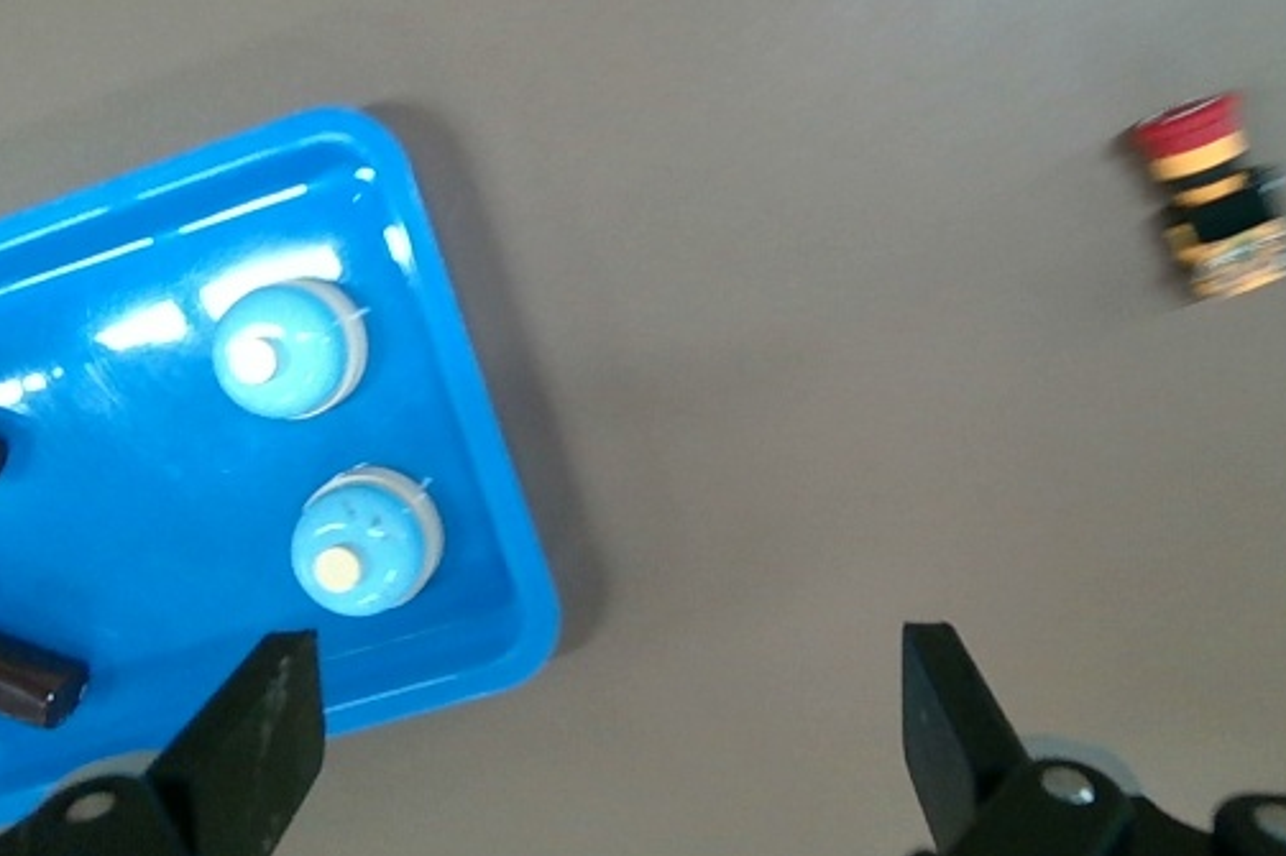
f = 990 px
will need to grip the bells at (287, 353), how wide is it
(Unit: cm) The bells at (287, 353): about 6.3 centimetres.
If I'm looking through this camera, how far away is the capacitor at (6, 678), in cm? The depth is 45.2 centimetres.
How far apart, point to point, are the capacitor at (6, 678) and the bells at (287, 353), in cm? They're about 21.4 centimetres apart.
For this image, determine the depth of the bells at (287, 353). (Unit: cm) I'd say 41.7 centimetres.
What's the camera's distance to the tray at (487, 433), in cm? Somewhere near 42.1 centimetres.
